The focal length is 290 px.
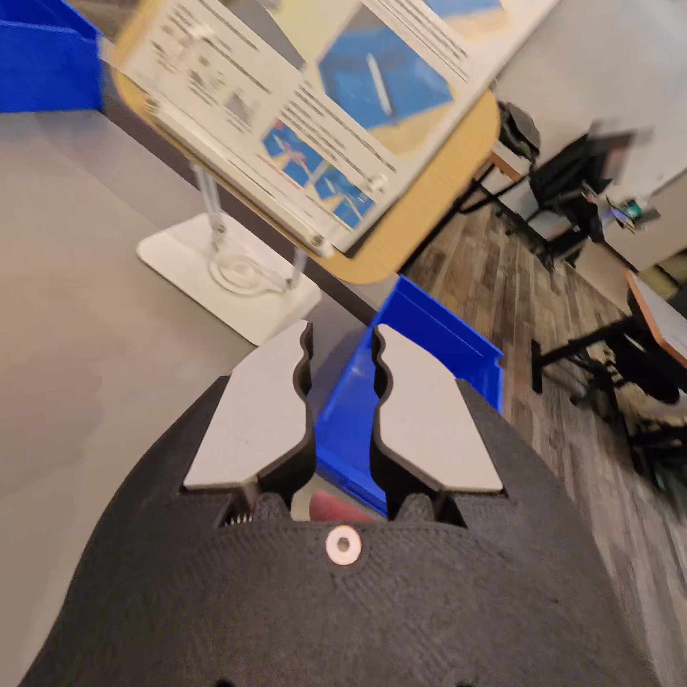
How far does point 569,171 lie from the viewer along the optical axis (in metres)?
2.98

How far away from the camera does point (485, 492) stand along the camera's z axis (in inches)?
2.47

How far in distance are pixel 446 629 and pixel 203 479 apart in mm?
52

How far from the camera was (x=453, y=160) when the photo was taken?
0.29m

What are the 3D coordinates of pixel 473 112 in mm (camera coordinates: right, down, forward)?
(128, -227, 284)

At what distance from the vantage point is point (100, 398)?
28.4 centimetres

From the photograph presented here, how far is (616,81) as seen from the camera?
2868mm

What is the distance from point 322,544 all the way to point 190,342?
0.35m

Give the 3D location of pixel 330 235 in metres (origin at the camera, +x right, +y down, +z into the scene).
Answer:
(-0.013, -0.109, 0.290)

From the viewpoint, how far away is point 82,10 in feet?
6.09

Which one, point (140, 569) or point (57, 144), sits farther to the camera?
point (57, 144)

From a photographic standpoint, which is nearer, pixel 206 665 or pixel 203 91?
pixel 206 665

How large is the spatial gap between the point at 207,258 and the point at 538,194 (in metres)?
4.03

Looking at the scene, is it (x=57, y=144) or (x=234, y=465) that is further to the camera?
(x=57, y=144)

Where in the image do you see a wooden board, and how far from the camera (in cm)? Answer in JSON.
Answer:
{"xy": [429, 197], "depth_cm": 29.2}

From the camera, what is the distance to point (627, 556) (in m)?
1.65

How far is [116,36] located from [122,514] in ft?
10.15

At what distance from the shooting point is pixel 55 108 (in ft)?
1.41
